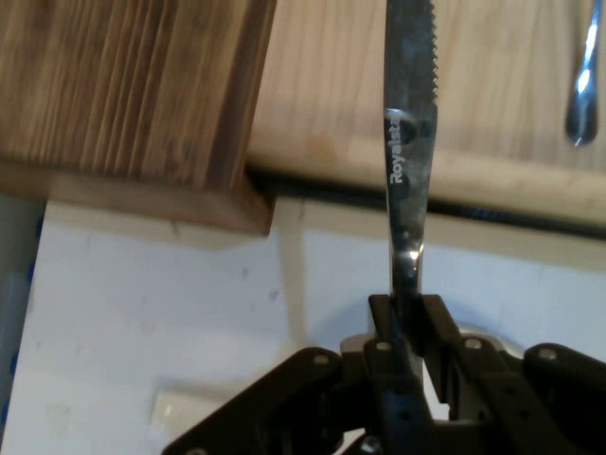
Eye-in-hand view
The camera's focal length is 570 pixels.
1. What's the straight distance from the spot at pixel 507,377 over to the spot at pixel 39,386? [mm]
Somewhere around 391 mm.
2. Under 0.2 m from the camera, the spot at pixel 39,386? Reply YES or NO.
NO
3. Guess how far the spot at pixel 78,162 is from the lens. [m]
That's 0.300 m.
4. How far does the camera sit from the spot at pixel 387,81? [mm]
Somewhere near 169 mm.
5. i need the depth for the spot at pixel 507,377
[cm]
Roughly 11.4 cm.
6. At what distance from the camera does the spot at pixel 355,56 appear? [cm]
Approximately 41.3 cm.
